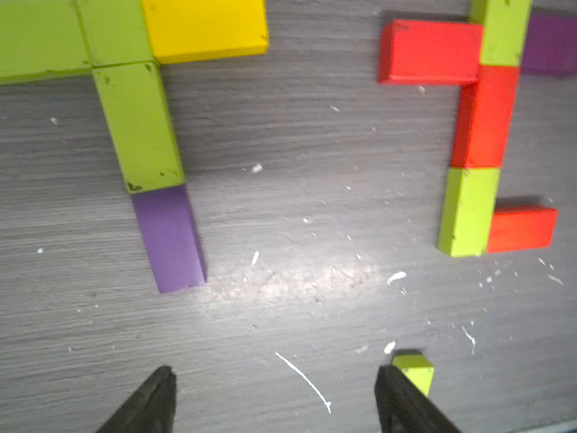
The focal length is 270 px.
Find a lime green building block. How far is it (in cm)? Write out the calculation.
Position in the image: (128, 85)
Endpoints: (110, 133), (170, 119)
Apparent span = sqrt((170 - 110)**2 + (133 - 119)**2) = 62 px
True span ~ 3.2 cm
Distance = focal length * true span / apparent span = 270 * 3.2 / 62 = 13.9 cm
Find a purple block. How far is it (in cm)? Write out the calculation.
Position in the image: (164, 213)
Endpoints: (158, 190), (182, 288)
Apparent span = sqrt((182 - 158)**2 + (288 - 190)**2) = 101 px
True span ~ 5.8 cm
Distance = focal length * true span / apparent span = 270 * 5.8 / 101 = 15.5 cm
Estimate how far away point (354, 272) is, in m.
0.206
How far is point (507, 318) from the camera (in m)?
0.245
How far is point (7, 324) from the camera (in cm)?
17.4
